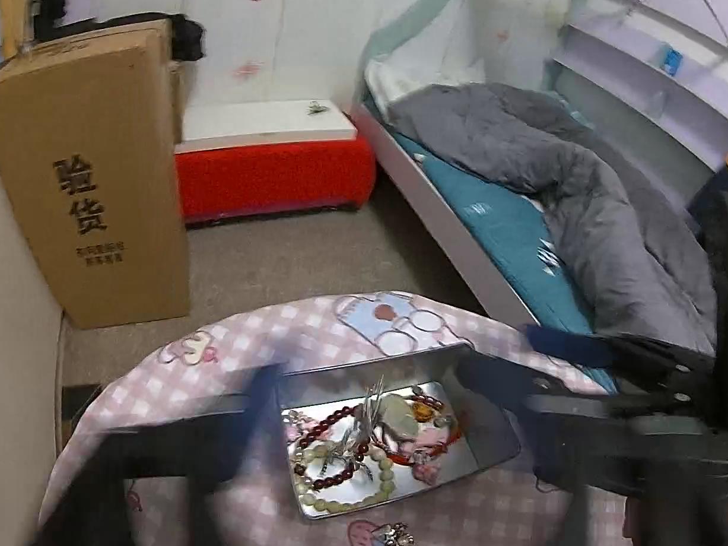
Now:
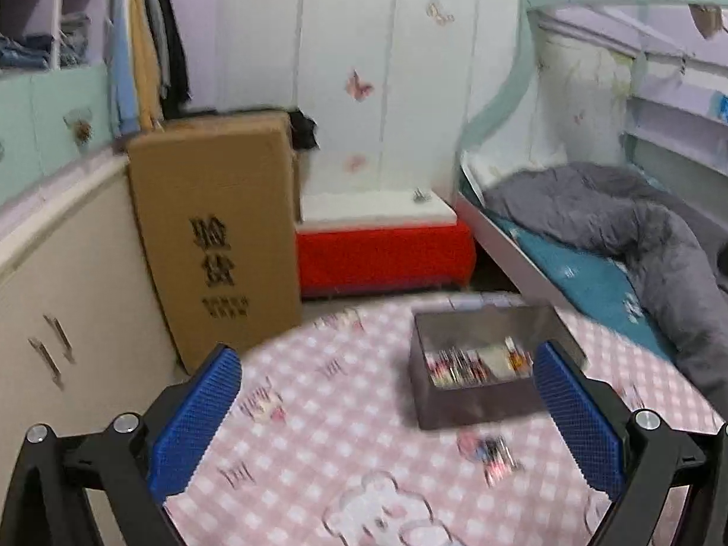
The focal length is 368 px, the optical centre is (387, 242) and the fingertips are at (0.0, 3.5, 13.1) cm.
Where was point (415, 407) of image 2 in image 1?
[291, 494]
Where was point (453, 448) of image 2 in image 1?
[344, 541]
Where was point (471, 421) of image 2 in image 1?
[363, 513]
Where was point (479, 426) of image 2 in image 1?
[374, 507]
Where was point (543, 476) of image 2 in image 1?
out of view
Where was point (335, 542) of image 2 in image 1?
out of view
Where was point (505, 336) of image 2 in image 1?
[405, 380]
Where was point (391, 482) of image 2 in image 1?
out of view
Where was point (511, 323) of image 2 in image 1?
[411, 366]
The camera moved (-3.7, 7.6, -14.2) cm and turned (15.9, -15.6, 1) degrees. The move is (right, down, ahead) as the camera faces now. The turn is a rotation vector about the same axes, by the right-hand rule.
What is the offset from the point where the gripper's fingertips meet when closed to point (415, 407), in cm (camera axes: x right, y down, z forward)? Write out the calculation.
Match in image 1: (291, 494)
Lens distortion: too large to triangulate
Estimated depth ≈ 30.6 cm
Right of the camera ≈ 2.5 cm
Down from the camera ≈ 14.8 cm
From the fingertips = (right, down, depth) - fingertips = (2.5, 14.8, 30.6) - (0.0, 3.5, 13.1) = (2.5, 11.3, 17.5) cm
Between the fingers? no
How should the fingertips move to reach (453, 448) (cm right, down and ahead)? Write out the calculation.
Match in image 1: (344, 541)
Lens distortion: too large to triangulate
Estimated depth ≈ 26.6 cm
Right of the camera ≈ 5.5 cm
Down from the camera ≈ 17.1 cm
From the fingertips = (right, down, depth) - fingertips = (5.5, 17.1, 26.6) - (0.0, 3.5, 13.1) = (5.5, 13.6, 13.5) cm
Between the fingers? no
